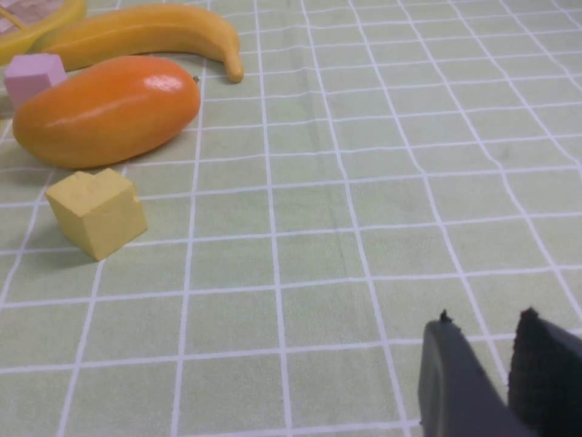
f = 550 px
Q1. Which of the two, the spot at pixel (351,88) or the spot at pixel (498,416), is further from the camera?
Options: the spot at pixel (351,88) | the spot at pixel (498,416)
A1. the spot at pixel (351,88)

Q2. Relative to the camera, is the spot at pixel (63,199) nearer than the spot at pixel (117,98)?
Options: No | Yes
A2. Yes

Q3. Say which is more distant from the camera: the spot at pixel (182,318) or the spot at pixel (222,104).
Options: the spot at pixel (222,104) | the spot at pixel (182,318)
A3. the spot at pixel (222,104)

